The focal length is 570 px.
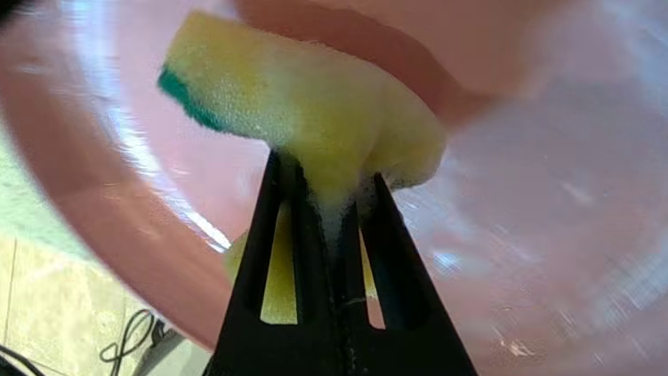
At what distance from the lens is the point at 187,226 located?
19.1 cm

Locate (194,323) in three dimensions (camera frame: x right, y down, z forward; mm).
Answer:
(-48, 46, 195)

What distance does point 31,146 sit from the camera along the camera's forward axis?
0.589 ft

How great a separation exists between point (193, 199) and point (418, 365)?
0.125 metres

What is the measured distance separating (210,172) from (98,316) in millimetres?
1426

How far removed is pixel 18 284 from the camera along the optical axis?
4.946ft

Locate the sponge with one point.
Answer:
(307,114)

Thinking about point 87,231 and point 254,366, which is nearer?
point 254,366

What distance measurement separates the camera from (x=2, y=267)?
1.517 m

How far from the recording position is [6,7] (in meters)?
0.142

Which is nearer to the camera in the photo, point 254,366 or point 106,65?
point 254,366

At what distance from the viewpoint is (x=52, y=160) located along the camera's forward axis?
18.5cm

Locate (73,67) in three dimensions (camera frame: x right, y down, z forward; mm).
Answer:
(-86, -40, 179)

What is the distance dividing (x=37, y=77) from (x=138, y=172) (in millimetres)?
45

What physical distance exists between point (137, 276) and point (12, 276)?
5.161 feet

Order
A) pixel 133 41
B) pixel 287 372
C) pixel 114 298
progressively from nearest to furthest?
pixel 287 372, pixel 133 41, pixel 114 298

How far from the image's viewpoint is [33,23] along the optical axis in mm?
166

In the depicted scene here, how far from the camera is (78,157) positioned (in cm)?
19.0
